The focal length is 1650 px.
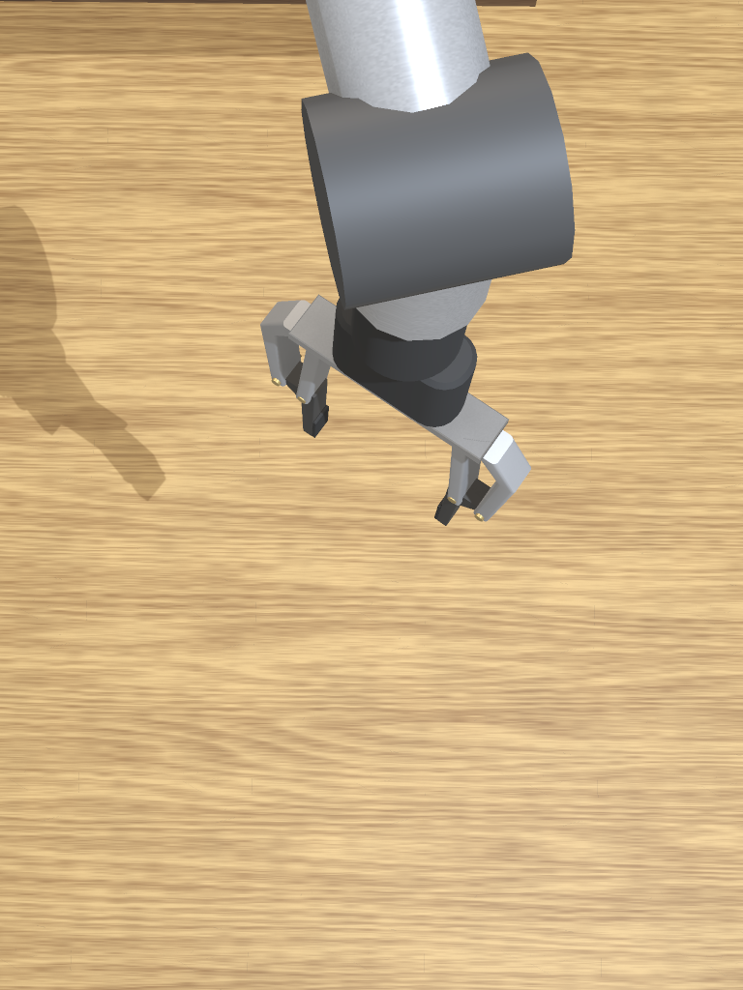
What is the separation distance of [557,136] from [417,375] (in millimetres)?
155

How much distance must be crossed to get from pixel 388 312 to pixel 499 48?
136.1 centimetres

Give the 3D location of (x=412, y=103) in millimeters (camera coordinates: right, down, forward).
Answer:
(13, -122, 514)

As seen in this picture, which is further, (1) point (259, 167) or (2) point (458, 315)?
(1) point (259, 167)

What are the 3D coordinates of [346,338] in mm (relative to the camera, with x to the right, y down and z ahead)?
(-10, -63, 668)

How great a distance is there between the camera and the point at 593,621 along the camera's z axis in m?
1.734

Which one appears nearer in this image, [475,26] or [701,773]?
[475,26]

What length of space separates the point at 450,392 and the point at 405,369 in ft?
0.092

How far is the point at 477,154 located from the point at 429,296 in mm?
69

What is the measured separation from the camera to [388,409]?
70.09 inches

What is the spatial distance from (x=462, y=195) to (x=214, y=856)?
4.171 ft

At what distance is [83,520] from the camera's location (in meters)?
1.754

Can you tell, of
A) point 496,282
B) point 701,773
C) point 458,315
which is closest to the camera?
point 458,315

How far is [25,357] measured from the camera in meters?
1.791

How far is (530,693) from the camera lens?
1.718 meters

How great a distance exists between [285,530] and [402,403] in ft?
3.510

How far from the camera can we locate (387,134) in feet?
1.678

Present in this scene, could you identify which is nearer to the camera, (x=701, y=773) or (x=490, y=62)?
(x=490, y=62)

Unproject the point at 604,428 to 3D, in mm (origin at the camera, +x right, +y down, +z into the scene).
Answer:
(250, -71, 1777)

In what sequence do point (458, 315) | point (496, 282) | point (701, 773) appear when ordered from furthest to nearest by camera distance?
1. point (496, 282)
2. point (701, 773)
3. point (458, 315)

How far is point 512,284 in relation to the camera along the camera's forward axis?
1810 mm

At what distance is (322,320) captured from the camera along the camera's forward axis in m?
0.712

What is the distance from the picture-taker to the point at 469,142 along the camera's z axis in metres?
0.511
